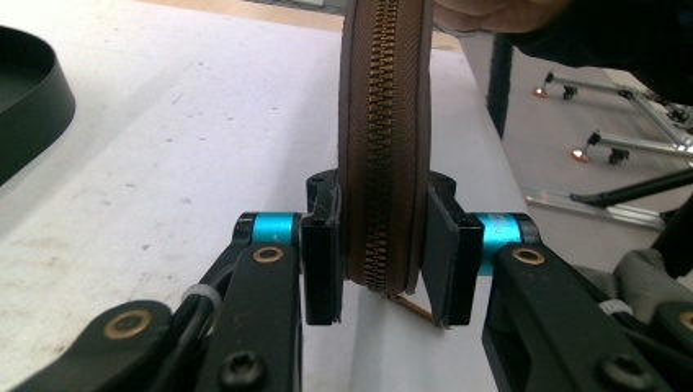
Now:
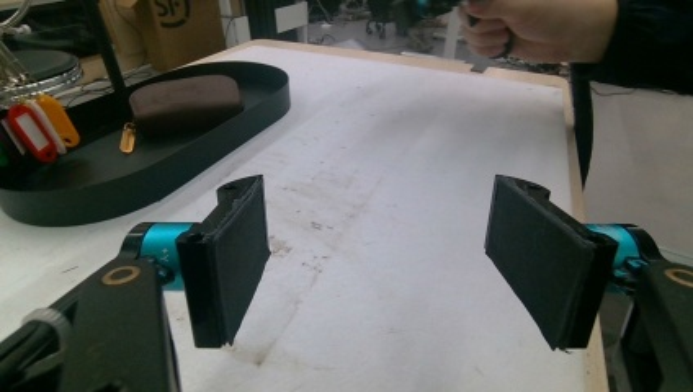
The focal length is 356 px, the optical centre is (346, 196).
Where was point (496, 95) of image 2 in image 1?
hidden
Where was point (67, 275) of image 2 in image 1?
out of view
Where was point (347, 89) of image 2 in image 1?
[182, 67]
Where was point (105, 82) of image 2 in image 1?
out of view
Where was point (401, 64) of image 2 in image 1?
[262, 20]
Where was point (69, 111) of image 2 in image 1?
out of view
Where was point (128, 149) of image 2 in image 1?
out of view
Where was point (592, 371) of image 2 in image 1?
out of view
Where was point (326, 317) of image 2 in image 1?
out of view
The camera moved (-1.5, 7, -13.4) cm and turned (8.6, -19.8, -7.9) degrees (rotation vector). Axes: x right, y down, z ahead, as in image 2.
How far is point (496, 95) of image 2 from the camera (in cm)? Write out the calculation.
Same point in image 1: hidden, so can't triangulate
Estimated depth ~ 44.4 cm
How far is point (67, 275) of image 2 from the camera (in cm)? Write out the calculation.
Same point in image 1: out of view, so can't triangulate
Estimated depth ~ 21.1 cm
